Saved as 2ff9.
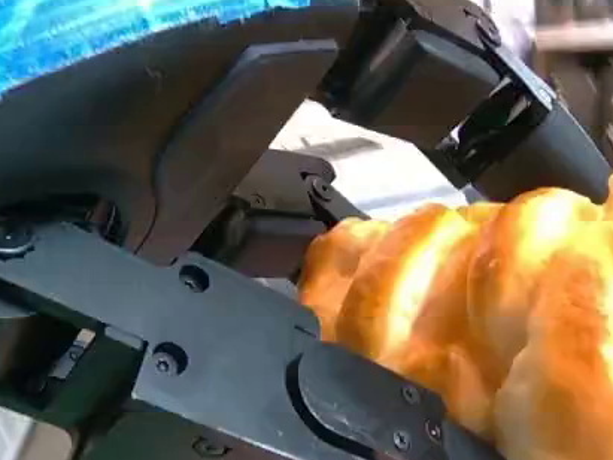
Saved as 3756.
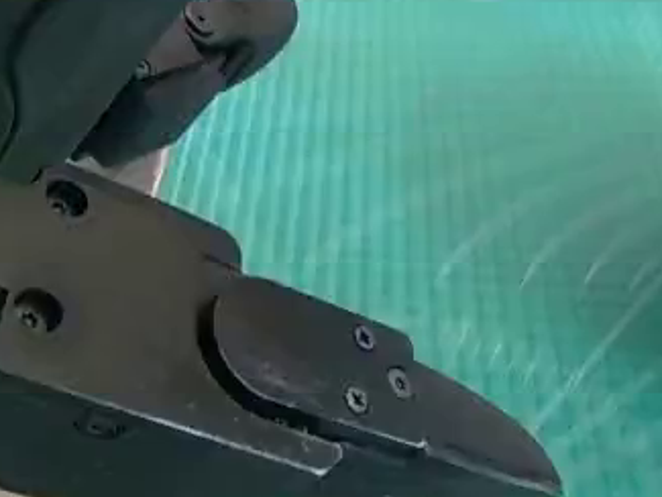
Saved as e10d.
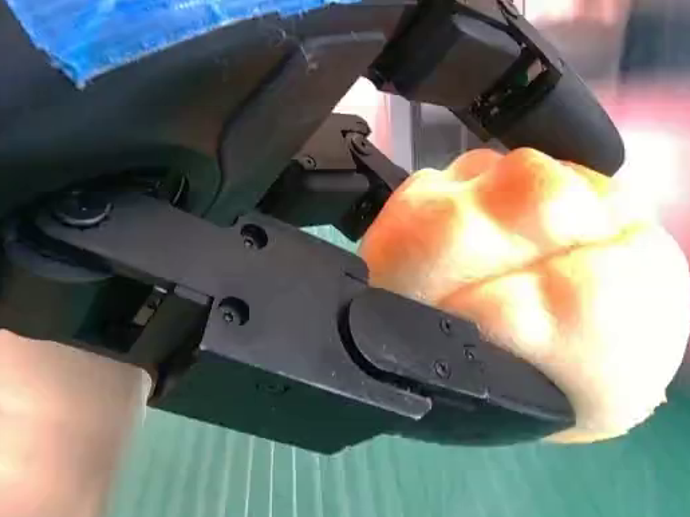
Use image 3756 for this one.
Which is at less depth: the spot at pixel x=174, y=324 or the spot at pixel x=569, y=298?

Should be the spot at pixel x=174, y=324.

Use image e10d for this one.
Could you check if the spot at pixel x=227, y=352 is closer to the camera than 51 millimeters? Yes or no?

no

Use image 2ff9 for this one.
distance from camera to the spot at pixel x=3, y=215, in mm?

Its depth is about 62 millimeters.

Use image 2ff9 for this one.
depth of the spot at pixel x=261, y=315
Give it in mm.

I'd estimate 76 millimeters.

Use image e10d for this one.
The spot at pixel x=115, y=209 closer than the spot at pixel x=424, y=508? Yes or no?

yes

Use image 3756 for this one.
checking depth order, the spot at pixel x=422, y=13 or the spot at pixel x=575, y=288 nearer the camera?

The spot at pixel x=575, y=288, I think.

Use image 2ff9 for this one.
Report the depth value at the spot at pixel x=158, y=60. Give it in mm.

Roughly 60 millimeters from the viewpoint.

